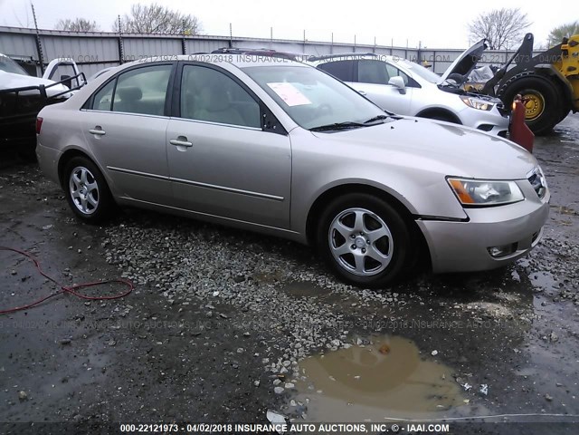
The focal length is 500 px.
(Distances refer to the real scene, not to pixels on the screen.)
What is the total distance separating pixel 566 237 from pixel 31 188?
6151mm

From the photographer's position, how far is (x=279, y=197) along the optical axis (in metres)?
3.74

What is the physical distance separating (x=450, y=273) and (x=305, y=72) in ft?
7.13

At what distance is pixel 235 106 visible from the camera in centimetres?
399

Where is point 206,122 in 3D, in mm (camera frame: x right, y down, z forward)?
(-673, -769, 4074)

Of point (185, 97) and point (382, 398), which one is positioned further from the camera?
point (185, 97)

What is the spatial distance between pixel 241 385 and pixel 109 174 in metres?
2.80

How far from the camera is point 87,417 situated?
2.45 meters

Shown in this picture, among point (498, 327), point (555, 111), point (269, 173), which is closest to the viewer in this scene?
point (498, 327)

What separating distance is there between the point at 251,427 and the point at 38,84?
25.6ft

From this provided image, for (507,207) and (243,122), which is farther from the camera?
(243,122)

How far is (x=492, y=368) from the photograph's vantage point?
2742 mm

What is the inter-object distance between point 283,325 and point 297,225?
2.79ft

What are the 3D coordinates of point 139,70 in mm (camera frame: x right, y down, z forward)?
(-1377, -1352, 4605)

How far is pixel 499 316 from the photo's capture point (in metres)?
3.23

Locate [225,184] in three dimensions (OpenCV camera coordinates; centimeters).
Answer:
(-50, -26, 396)

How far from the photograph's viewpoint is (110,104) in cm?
472

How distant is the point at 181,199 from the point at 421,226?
208cm

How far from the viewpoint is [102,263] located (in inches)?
165

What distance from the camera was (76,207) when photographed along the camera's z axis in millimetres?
5051

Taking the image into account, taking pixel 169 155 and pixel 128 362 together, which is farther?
pixel 169 155

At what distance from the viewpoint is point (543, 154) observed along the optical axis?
8664 millimetres

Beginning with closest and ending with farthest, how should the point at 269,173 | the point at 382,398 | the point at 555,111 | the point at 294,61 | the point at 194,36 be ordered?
1. the point at 382,398
2. the point at 269,173
3. the point at 294,61
4. the point at 555,111
5. the point at 194,36
